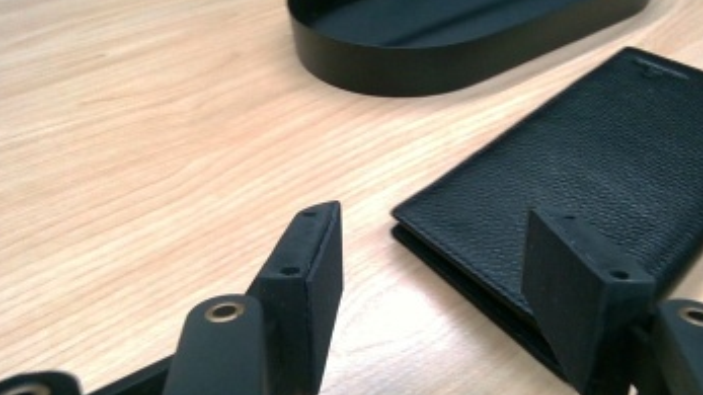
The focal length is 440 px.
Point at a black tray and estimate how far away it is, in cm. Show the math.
Pixel: (408, 33)
Endpoints: (294, 32), (594, 32)
Span in the image = 594 - 294 = 300 px
Physical span ≈ 19.9 cm
Depth = focal length × physical span / span in the image = 440 × 19.9 / 300 = 29.2 cm
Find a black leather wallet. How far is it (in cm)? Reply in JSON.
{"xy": [643, 152], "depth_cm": 19.1}
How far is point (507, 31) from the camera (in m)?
0.248
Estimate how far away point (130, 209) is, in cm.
20.2
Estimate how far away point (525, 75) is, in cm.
26.9
